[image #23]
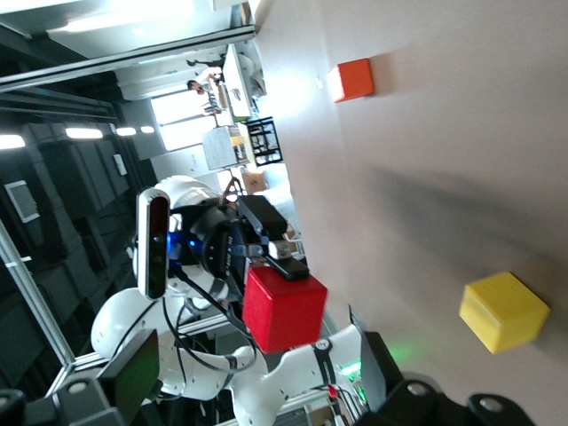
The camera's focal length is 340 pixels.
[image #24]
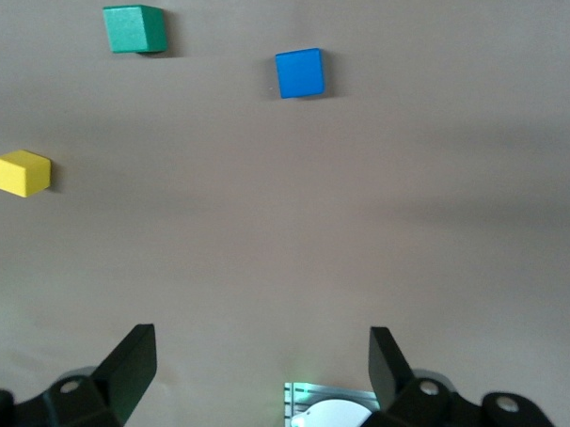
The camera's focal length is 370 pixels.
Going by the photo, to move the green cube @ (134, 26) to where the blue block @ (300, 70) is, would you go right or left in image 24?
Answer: Right
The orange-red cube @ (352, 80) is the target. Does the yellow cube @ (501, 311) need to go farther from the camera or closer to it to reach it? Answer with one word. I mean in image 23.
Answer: Farther
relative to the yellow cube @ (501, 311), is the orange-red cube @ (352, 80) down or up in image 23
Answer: Up
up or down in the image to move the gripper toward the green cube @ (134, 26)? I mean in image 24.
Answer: Up
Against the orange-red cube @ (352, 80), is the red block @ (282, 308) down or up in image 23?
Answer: Down
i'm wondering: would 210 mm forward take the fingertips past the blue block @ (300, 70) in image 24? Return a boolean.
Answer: False
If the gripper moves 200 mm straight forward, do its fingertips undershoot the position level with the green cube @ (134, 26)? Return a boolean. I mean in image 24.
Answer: True
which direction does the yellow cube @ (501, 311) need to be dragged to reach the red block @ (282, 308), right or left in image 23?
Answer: Left
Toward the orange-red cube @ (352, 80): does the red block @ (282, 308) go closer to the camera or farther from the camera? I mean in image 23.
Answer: Farther
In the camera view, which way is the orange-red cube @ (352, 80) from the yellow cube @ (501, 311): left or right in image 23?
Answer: Left
